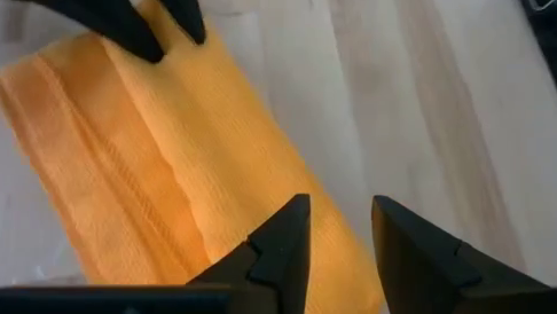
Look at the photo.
How far is the orange towel at 167,188 from me, looking through this camera (centimeters)?
=> 18.9
How far is the spot at pixel 536,183 from me, looking through this camera (centimeters)?
=> 20.3
How far is the spot at pixel 492,107 from me, looking through this camera (centimeters)?
=> 21.7
